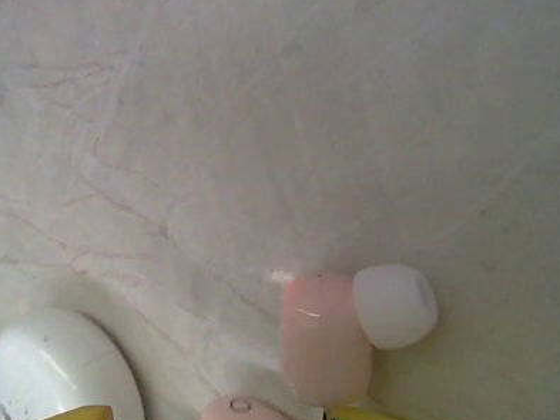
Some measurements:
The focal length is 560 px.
> I'd like the distance from the camera to point (476,379). Reply in plain English.
Somewhere near 84 mm.
> What is the depth value of point (519,255)? Reply in plain English.
It's 77 mm away.
> Identify the one closer to the camera: point (486,390) or point (66,201). Reply in plain English.
Point (486,390) is closest.
> checking depth order, point (36,376) or point (331,282) nearer the camera? Reply in plain English.
The nearer one is point (331,282).
> How far is it from point (476,379) over to point (66,201)? Reply in plain English.
Roughly 98 mm in a straight line.
